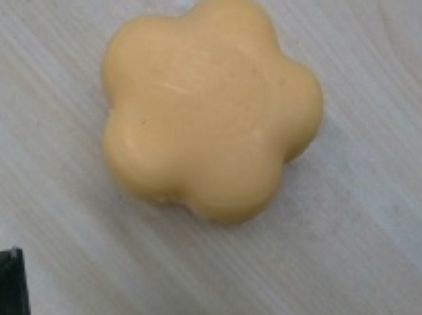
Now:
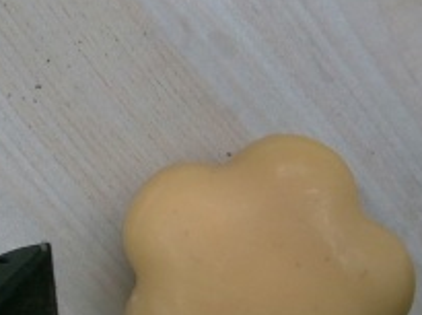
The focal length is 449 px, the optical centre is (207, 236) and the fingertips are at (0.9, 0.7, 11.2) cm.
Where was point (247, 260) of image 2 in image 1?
[195, 71]
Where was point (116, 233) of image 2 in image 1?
[93, 102]
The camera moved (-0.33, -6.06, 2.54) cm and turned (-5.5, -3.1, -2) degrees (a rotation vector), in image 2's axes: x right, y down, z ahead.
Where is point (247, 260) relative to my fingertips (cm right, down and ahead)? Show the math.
Match in image 1: (195, 71)
Lens distortion: small
With the camera's turn undone = (195, 71) rotated by (5.5, 3.1, 2) degrees = (226, 20)
Disparity in y = 20 - 260 = -240 px
Pixels from centre = 20 - 236 = -216 px
Depth = (focal length × move down - pixels from centre × move ahead) / disparity = (449 × (-6.06) - (-216) × 2.54) / (-240) = (-2720.94 - (-548.64)) / (-240) = -2172.3 / (-240) = 9.1 cm
Right of the camera = (x - centre x) × depth / focal length = (247 - 207) × 9.1 / 449 = 0.8 cm
Down from the camera = (y - centre y) × depth / focal length = (260 - 236) × 9.1 / 449 = 0.5 cm
From the fingertips = (right, down, depth) - fingertips = (0.8, 0.5, 9.1) - (0.9, 0.7, 11.2) = (-0.1, -0.2, -2.1) cm
Between the fingers? yes
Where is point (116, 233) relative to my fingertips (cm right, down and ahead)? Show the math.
Match in image 1: (93, 102)
Lens distortion: small
With the camera's turn undone = (93, 102) rotated by (5.5, 3.1, 2) degrees = (121, 52)
Disparity in y = 52 - 233 = -181 px
Pixels from centre = 52 - 236 = -184 px
Depth = (focal length × move down - pixels from centre × move ahead) / disparity = (449 × (-6.06) - (-184) × 2.54) / (-181) = (-2720.94 - (-467.36)) / (-181) = -2253.58 / (-181) = 12.5 cm
Right of the camera = (x - centre x) × depth / focal length = (116 - 207) × 12.5 / 449 = -2.5 cm
Down from the camera = (y - centre y) × depth / focal length = (233 - 236) × 12.5 / 449 = -0.1 cm
From the fingertips = (right, down, depth) - fingertips = (-2.5, -0.1, 12.5) - (0.9, 0.7, 11.2) = (-3.4, -0.8, 1.3) cm
Between the fingers? maybe
